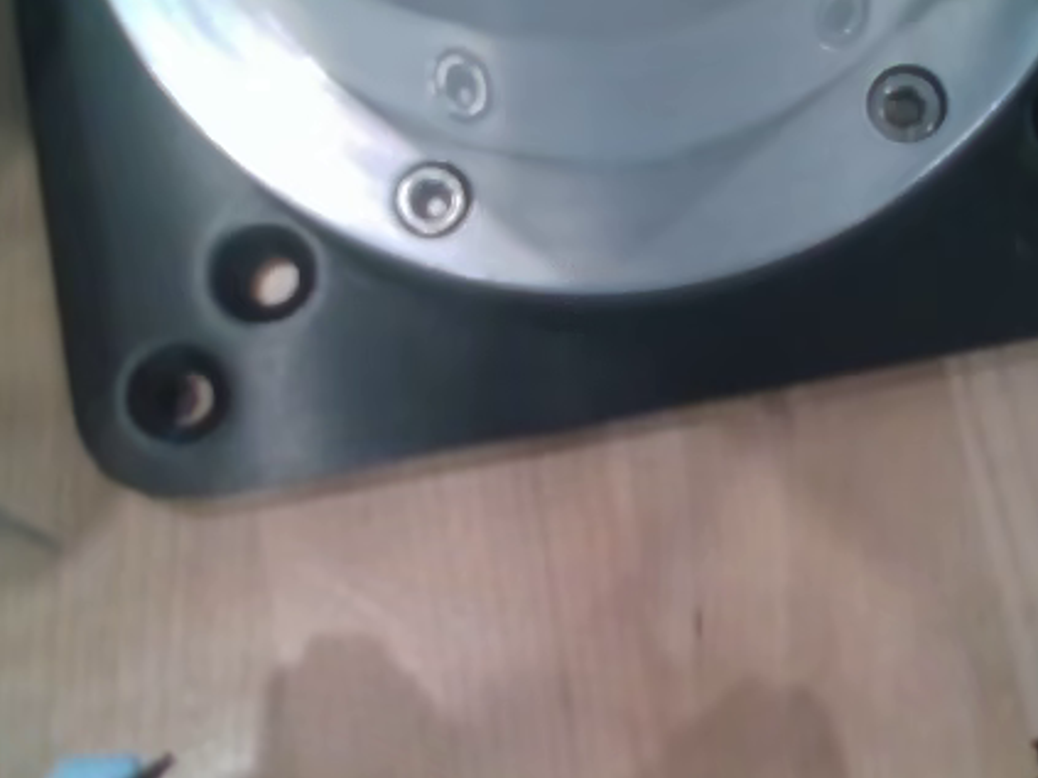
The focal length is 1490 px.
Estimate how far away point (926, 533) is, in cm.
17.6
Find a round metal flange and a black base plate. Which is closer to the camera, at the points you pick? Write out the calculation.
Round metal flange: at (698, 153), depth: about 13.6 cm
Black base plate: at (1024, 241), depth: about 17.5 cm
Compare the depths: 13.6 < 17.5
Answer: round metal flange
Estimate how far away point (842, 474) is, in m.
0.177
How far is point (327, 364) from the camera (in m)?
0.177
